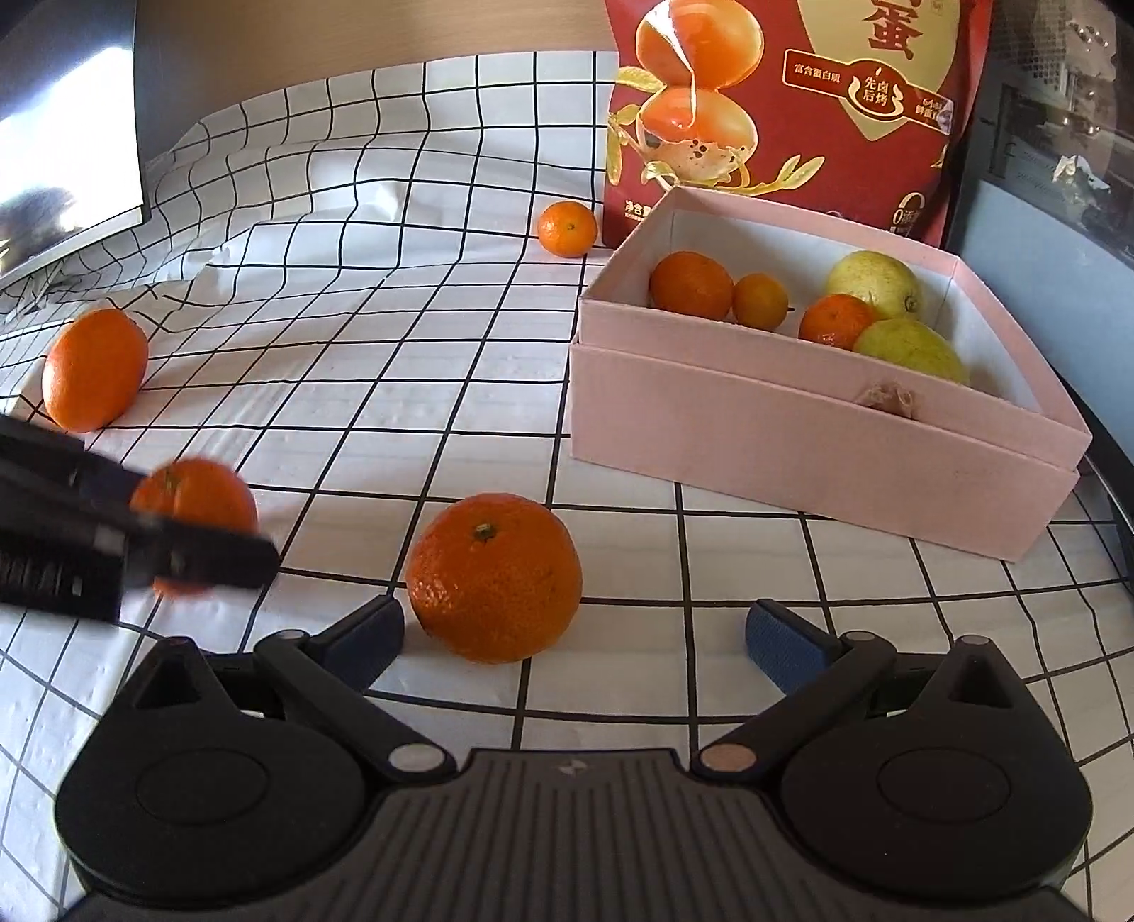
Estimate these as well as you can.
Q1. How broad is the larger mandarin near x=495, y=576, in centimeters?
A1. It's about 4.6 cm across.

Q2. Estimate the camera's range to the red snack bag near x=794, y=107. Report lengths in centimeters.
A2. Looks like 24.8 cm.

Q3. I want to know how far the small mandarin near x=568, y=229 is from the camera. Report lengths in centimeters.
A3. 35.0 cm from the camera.

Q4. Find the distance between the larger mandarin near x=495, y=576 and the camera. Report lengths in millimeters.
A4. Its depth is about 126 mm.

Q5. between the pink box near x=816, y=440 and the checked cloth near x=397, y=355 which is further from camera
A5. the checked cloth

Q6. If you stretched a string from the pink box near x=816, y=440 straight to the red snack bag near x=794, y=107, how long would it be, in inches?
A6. The distance is about 9.4 in.

